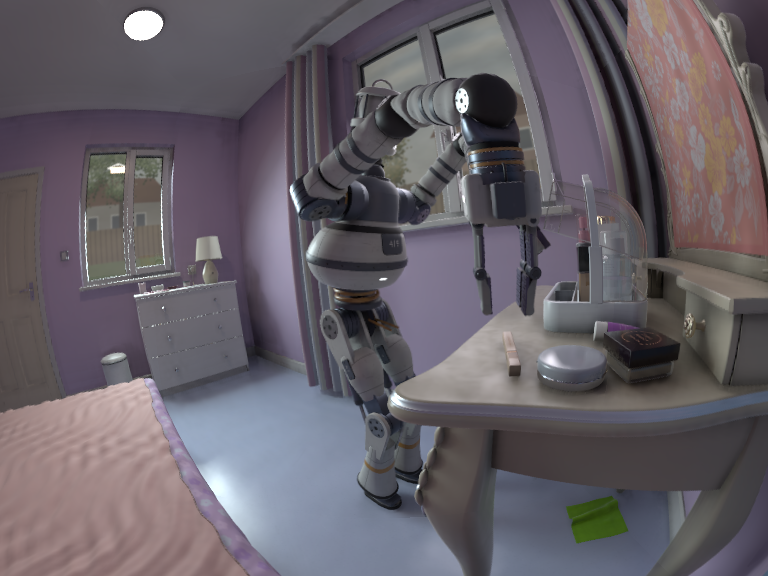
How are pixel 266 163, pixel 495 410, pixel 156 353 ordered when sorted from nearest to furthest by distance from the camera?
1. pixel 495 410
2. pixel 156 353
3. pixel 266 163

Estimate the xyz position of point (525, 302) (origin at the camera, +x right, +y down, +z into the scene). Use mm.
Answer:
(163, 17, 311)

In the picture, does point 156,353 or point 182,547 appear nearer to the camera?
point 182,547

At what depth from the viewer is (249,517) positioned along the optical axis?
77.6 centimetres

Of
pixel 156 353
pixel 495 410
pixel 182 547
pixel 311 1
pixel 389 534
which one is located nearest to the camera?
pixel 495 410

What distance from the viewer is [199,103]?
204.2 cm

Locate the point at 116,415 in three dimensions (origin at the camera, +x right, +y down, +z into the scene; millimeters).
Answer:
(-1024, 488, 709)

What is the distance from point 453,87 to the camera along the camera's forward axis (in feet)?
0.902

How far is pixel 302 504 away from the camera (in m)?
0.878

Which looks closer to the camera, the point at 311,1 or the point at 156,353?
the point at 311,1

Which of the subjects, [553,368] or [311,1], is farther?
[311,1]

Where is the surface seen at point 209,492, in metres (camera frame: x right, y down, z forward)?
(-0.409, 0.479, 0.482)

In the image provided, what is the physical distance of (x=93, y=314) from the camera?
5.199ft

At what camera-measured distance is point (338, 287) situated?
2.679 ft

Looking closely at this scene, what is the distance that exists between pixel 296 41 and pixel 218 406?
270.8 cm

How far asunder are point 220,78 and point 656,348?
116.12 inches

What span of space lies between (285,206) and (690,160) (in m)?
2.313

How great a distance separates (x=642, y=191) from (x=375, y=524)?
142.3 cm

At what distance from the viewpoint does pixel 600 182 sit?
85.4 centimetres

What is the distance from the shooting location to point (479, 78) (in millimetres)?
237

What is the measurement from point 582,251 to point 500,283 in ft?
2.587

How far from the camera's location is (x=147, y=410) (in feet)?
2.568

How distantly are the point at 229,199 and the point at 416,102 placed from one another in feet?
9.347
